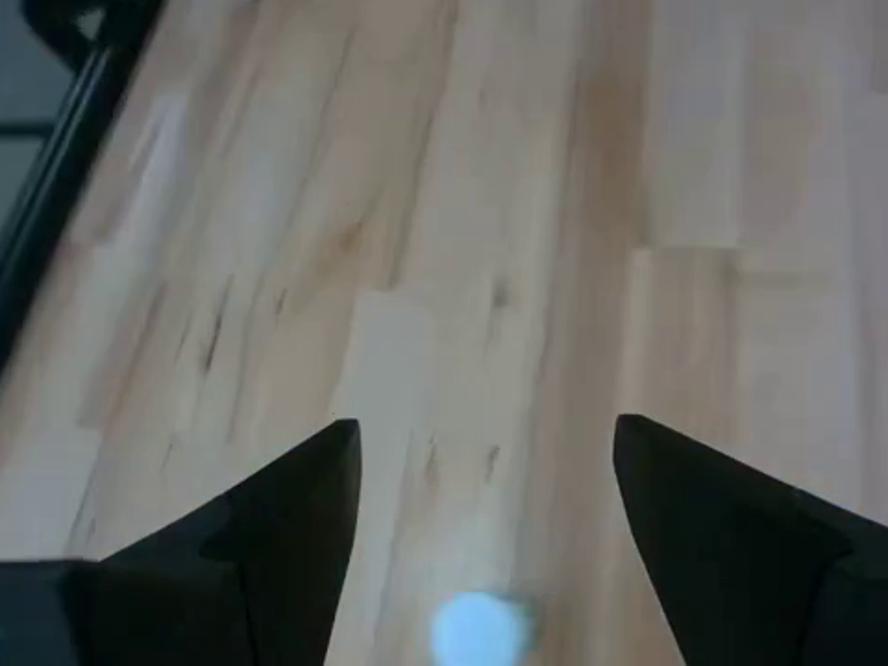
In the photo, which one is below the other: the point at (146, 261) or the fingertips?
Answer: The fingertips
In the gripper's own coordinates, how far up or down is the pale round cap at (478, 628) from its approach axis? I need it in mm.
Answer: Down by 86 mm
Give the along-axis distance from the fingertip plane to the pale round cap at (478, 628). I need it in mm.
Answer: About 42 mm
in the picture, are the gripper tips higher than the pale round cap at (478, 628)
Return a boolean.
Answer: True
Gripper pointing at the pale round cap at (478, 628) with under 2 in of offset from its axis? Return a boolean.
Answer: False
